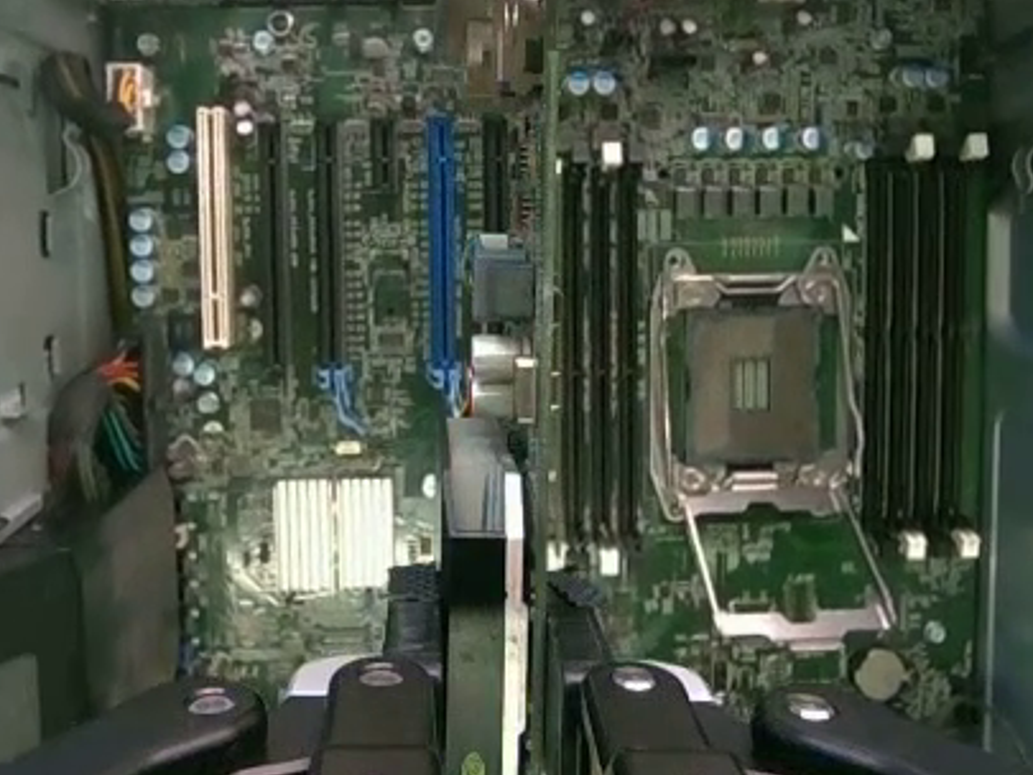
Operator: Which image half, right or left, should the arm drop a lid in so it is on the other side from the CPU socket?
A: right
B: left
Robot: B
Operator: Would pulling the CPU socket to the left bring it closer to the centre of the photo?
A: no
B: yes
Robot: B
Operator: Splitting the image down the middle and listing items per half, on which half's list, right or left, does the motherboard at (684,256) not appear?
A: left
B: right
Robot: A
